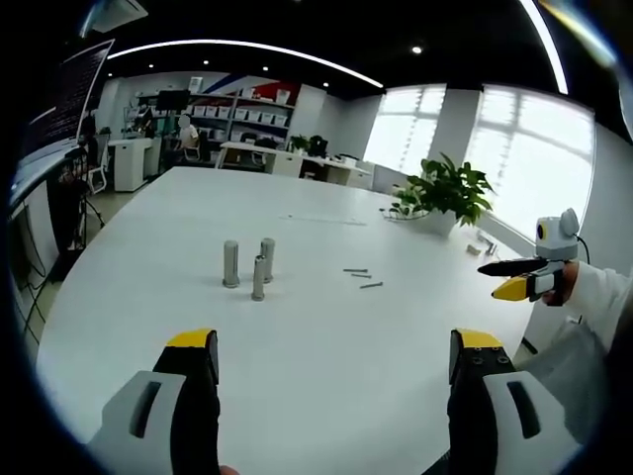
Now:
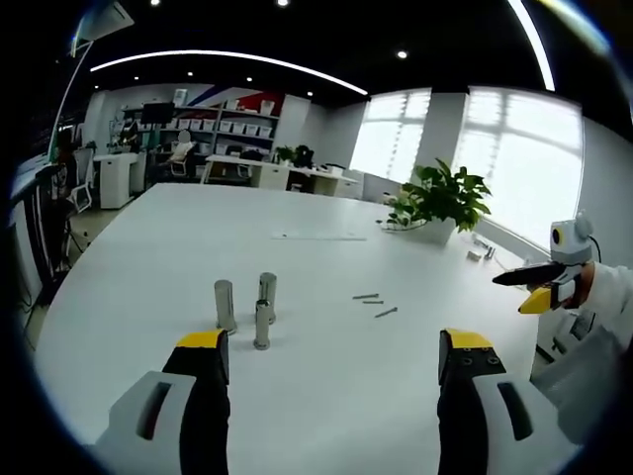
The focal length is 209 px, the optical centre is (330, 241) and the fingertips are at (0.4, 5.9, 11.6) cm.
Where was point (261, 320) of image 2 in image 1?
[258, 273]
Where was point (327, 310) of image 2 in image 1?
[320, 277]
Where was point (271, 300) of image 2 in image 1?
[269, 261]
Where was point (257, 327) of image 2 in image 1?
[255, 281]
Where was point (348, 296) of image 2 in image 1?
[340, 268]
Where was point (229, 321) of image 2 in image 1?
[233, 277]
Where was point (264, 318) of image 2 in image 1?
[261, 272]
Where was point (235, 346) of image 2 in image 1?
[236, 297]
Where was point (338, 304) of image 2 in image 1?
[332, 275]
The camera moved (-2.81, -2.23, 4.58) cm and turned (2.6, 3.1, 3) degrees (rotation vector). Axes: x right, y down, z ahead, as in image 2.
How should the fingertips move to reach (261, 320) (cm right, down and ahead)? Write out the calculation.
In image 1: (258, 273)
Lens distortion: too large to triangulate
Depth: about 18.5 cm
Right of the camera: about -6.7 cm
Down from the camera: about 7.7 cm
From the fingertips = (right, down, depth) - fingertips = (-6.7, 7.7, 18.5) - (0.4, 5.9, 11.6) = (-7.1, 1.8, 6.9) cm
Would the fingertips close on that exact spot? no
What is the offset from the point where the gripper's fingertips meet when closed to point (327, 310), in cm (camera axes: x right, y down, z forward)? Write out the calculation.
In image 1: (320, 277)
Lens distortion: too large to triangulate
Depth: about 29.2 cm
Right of the camera: about -0.3 cm
Down from the camera: about 10.0 cm
From the fingertips = (right, down, depth) - fingertips = (-0.3, 10.0, 29.2) - (0.4, 5.9, 11.6) = (-0.7, 4.1, 17.6) cm
Would the fingertips close on that exact spot? no
